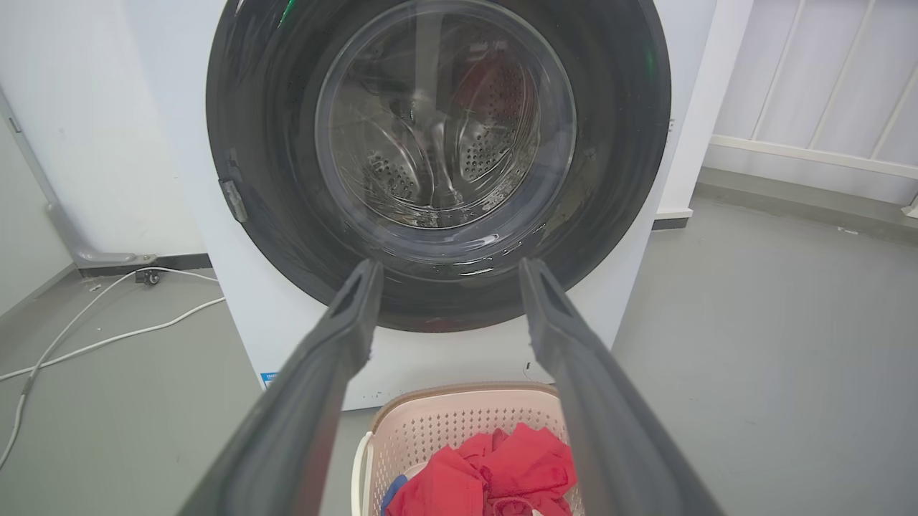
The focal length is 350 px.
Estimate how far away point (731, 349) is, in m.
0.794
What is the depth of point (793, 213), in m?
1.423
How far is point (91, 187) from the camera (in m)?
0.906
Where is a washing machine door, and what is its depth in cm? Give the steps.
Position in the image: (258, 179)
Endpoints: (215, 166), (658, 166)
Span in pixels = 658 - 215 = 443 px
Real span ≈ 49.2 cm
Distance = focal length * real span / span in pixels = 350 * 49.2 / 443 = 38.9 cm
